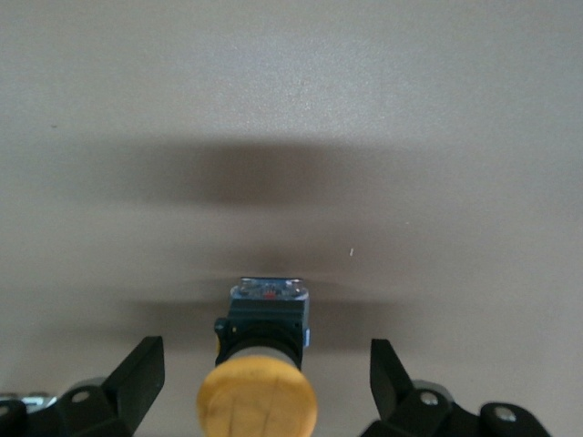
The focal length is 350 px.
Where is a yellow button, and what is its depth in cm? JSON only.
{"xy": [253, 396], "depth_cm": 10.5}
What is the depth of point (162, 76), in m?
0.158
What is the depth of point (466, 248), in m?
0.177
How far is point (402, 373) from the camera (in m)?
0.119
